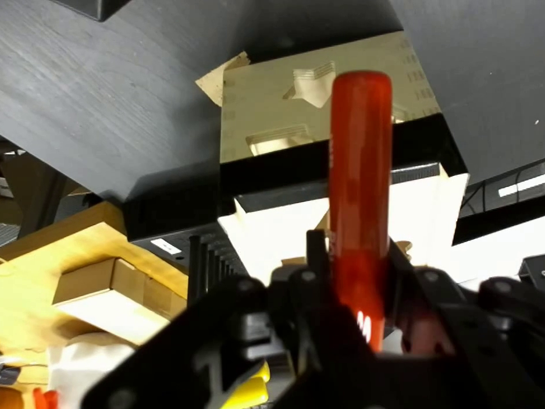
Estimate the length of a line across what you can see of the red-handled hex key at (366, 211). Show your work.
Physical size ≈ 1.9 cm
Opposite edges: (330, 210), (387, 212)
Size in the image = sqrt((387 - 330)^2 + (212 - 210)^2) = 57 px
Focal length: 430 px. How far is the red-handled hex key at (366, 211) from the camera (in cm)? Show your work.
Distance = focal length * physical size / size in the image = 430 * 1.9 / 57 = 14.3 cm
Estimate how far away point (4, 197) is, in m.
1.216
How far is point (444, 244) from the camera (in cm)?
29.9
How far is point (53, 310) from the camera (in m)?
0.613
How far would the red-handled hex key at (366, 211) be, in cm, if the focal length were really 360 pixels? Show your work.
Distance = focal length * physical size / size in the image = 360 * 1.9 / 57 = 12.0 cm
